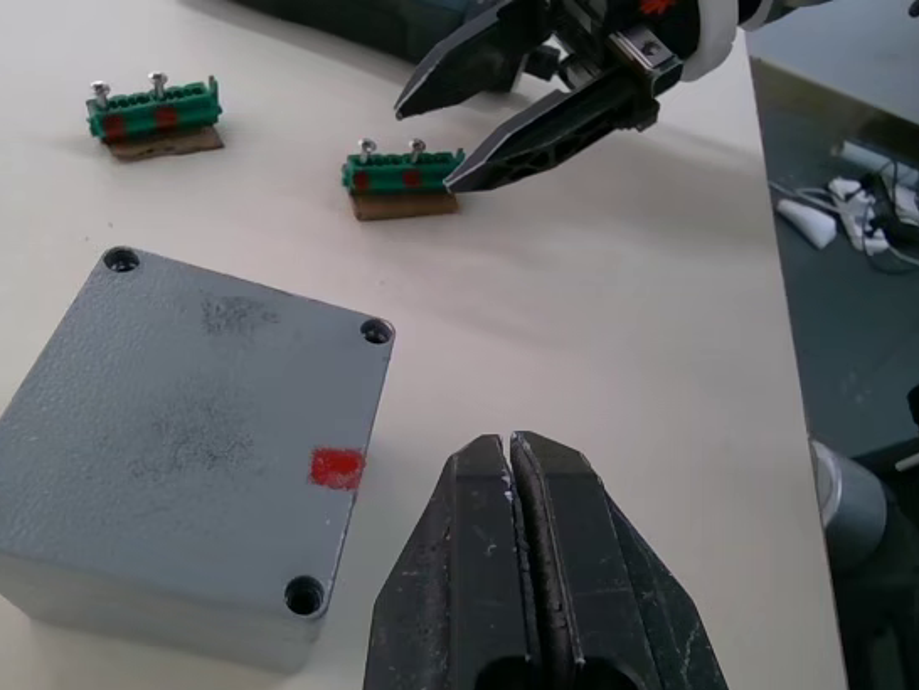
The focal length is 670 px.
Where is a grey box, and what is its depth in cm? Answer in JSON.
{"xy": [160, 487], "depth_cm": 12.7}
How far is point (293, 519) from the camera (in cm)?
13.1
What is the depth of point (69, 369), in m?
0.135
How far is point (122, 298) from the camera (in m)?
0.147
